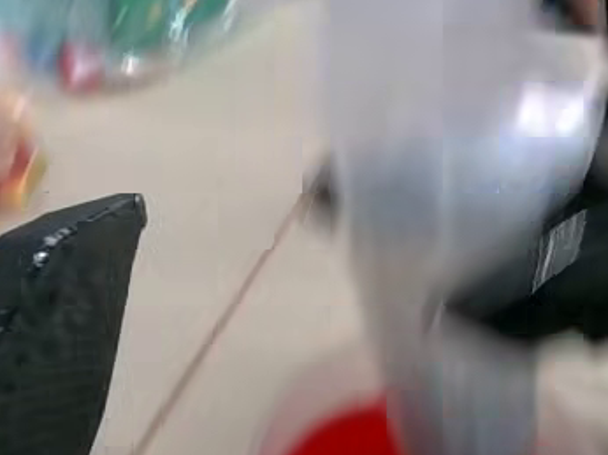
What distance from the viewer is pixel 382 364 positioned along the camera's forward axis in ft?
0.453

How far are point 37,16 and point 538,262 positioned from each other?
476 millimetres

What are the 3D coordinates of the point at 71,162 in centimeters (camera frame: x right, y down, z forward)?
(-14.9, -4.2, 44.9)

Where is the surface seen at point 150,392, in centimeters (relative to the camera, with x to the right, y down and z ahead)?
(-6.7, 7.2, 31.1)

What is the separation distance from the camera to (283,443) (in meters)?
0.186

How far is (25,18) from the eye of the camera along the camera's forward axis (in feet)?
1.663

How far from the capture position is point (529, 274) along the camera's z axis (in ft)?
0.363

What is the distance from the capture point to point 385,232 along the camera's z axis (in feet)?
0.364

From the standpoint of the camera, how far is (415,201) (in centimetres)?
10.6

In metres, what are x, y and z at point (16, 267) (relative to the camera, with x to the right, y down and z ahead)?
(-0.029, 0.004, 0.071)

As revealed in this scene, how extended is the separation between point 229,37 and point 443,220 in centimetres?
49.9

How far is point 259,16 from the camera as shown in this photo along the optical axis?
1.971 ft

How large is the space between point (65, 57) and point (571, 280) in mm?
463

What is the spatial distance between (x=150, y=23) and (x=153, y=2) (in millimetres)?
16

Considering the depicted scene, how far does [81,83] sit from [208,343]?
10.42 inches

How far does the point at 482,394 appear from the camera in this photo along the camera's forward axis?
138mm

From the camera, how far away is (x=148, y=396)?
1.015 feet

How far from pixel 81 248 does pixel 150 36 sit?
0.461 m
